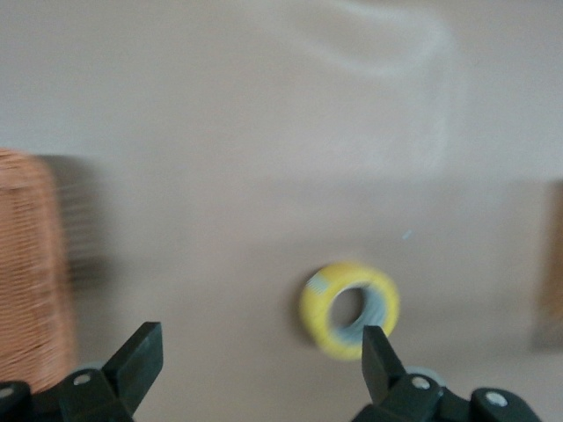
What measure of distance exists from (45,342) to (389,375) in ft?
1.291

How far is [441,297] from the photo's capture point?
499 mm

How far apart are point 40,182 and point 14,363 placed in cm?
20.0

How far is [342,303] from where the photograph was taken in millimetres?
460

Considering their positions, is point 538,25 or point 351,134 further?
point 538,25

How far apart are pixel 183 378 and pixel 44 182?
27.0cm

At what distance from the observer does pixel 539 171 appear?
1.713ft

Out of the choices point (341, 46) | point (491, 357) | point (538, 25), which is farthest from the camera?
point (491, 357)

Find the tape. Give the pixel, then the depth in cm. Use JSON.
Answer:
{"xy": [349, 309], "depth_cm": 46.4}

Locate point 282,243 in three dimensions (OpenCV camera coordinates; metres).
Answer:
(-0.002, 0.035, 0.429)

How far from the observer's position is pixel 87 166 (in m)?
0.361

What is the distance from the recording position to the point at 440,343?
508 mm

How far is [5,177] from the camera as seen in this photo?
314 mm

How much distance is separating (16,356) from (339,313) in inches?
14.64

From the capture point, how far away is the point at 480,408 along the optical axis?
0.305ft

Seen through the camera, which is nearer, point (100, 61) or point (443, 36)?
point (100, 61)

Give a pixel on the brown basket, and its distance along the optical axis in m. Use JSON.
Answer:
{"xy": [31, 290], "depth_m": 0.354}

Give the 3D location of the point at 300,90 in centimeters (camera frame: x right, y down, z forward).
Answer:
(2.0, -15.0, 41.2)

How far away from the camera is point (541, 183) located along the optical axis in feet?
1.723
